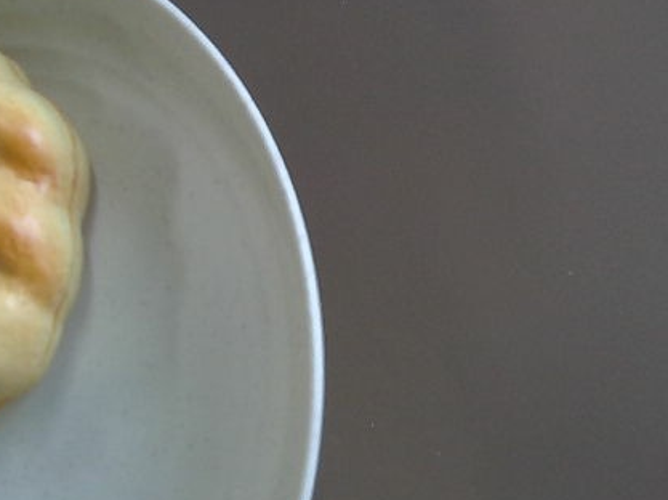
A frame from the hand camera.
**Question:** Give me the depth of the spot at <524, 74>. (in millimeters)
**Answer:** 313 millimeters.

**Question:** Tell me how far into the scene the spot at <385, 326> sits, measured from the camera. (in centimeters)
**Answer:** 32.9 centimeters.

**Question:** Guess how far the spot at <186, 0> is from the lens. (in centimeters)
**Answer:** 34.2 centimeters.

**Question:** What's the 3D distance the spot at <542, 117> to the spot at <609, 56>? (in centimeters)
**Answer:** 3.6 centimeters.

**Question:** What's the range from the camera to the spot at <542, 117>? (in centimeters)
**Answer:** 31.3 centimeters.

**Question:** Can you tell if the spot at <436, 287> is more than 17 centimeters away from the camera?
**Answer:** Yes.

